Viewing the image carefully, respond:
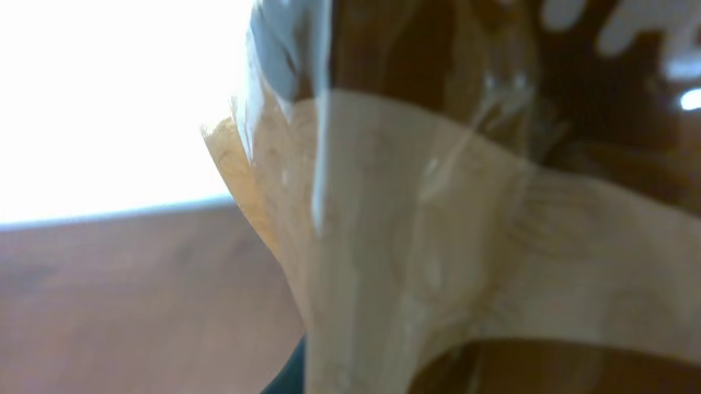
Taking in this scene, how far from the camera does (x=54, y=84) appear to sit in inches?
14.77

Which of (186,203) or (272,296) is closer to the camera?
(272,296)

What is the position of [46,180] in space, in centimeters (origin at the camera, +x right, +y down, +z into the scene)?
(-41.7, -2.4, 47.9)

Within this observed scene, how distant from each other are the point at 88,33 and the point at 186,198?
278 mm

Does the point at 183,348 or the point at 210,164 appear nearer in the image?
the point at 183,348

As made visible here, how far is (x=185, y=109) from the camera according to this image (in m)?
0.433

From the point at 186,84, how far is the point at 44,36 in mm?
127

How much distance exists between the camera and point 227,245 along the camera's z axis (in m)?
0.549

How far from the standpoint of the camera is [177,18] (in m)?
0.346

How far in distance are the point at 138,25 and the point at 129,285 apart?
346 millimetres

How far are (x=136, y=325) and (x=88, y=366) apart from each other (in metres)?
0.064

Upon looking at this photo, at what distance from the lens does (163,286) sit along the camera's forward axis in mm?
501

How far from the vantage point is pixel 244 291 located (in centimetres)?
51.0

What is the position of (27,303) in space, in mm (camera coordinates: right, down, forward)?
(-432, 141, 468)

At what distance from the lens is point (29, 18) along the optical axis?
0.321 metres

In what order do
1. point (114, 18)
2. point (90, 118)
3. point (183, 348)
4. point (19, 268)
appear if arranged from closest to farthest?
point (114, 18), point (90, 118), point (183, 348), point (19, 268)

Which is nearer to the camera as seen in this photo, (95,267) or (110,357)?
(110,357)

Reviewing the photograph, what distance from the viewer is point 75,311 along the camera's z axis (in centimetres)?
46.9

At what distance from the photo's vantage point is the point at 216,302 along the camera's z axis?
0.496m

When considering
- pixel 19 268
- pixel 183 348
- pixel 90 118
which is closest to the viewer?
pixel 90 118

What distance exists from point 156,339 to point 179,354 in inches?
1.47

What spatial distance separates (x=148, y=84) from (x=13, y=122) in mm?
162

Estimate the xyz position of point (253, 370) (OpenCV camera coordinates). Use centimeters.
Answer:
(-12.7, 22.1, 45.1)
